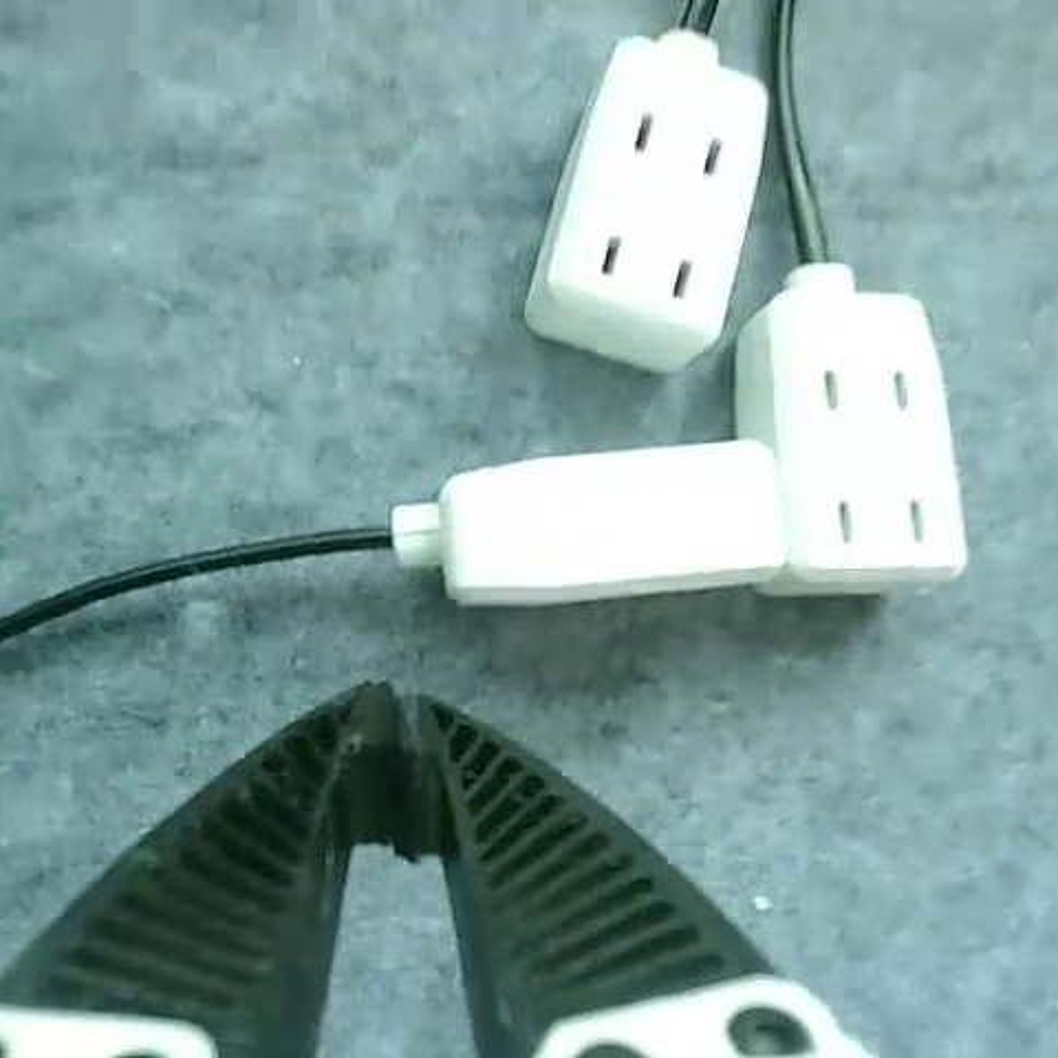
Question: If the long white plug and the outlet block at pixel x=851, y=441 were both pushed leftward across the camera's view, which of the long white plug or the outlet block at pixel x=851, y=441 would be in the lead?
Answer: The long white plug.

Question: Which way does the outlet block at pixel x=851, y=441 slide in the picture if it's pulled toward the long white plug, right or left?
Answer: Left.

